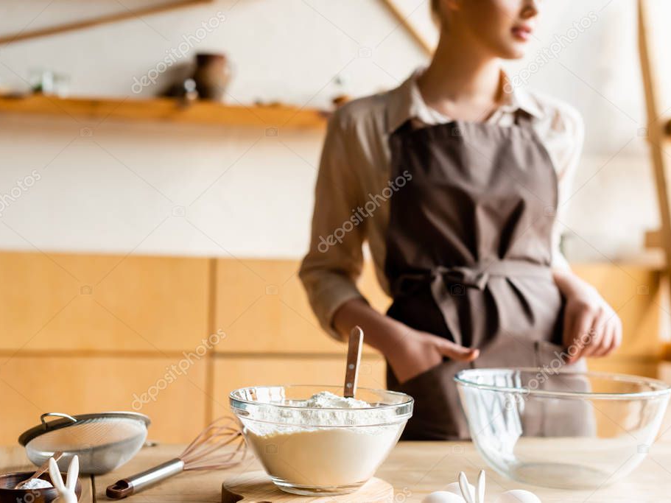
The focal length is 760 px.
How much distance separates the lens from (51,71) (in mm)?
2483

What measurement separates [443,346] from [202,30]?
1883 millimetres

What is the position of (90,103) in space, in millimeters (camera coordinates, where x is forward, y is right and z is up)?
(2409, -783, 472)

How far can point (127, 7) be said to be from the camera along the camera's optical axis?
2547mm

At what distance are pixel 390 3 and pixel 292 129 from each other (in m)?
0.58

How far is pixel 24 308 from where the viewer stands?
2.22m

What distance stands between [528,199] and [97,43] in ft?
5.88

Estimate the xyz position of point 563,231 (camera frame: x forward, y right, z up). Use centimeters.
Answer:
(272, 81, 7)

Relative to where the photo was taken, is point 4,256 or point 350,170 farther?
point 4,256

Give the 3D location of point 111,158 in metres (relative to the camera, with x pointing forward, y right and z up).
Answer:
(2.53, -0.75, 0.31)

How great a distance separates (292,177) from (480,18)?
1.47m

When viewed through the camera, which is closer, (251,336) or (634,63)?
(251,336)

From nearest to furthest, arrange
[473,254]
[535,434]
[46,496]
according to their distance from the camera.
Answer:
[46,496]
[535,434]
[473,254]

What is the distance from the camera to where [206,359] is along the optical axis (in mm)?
2272

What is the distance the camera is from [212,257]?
2325 mm

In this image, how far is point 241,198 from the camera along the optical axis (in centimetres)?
260

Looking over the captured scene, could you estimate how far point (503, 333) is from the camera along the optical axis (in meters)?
1.19

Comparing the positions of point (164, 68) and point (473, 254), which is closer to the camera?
point (473, 254)

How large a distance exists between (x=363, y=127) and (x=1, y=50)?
5.57ft

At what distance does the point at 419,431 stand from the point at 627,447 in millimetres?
437

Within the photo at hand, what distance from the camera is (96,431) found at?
0.78 metres

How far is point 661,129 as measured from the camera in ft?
8.28

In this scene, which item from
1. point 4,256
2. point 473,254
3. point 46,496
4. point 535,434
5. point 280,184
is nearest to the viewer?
point 46,496
